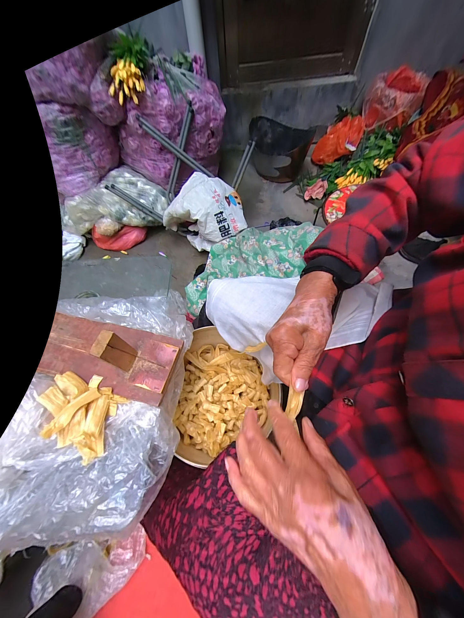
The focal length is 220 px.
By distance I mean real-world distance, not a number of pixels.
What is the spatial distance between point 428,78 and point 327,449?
190.7 cm

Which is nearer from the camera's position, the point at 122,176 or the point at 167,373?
the point at 167,373

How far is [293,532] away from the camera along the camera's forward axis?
0.169 metres

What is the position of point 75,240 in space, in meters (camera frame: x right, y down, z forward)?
(-0.797, -0.350, 1.112)

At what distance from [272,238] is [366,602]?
778mm

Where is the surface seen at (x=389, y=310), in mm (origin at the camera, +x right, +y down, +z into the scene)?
(249, 2, 344)

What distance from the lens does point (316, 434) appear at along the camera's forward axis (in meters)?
0.221

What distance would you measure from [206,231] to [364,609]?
963mm

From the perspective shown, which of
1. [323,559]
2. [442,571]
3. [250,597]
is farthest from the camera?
[250,597]

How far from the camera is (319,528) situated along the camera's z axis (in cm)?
15.8

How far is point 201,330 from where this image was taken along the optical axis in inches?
22.21

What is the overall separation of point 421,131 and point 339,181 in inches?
14.24

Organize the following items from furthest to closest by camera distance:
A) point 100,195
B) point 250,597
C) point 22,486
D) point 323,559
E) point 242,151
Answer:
point 242,151 > point 100,195 > point 22,486 > point 250,597 > point 323,559

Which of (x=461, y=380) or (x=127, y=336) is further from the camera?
(x=127, y=336)

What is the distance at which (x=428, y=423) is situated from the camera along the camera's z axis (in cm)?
18.7

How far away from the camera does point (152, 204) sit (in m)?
1.080

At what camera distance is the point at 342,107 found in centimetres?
130.0

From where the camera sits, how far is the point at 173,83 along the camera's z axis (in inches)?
35.85

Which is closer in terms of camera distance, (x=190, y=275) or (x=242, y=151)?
(x=190, y=275)

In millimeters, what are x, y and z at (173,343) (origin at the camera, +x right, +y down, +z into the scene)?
(-108, 65, 404)

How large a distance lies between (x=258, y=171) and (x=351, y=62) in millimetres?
830

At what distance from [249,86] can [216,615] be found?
1912 mm

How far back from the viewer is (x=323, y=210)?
2.635 feet
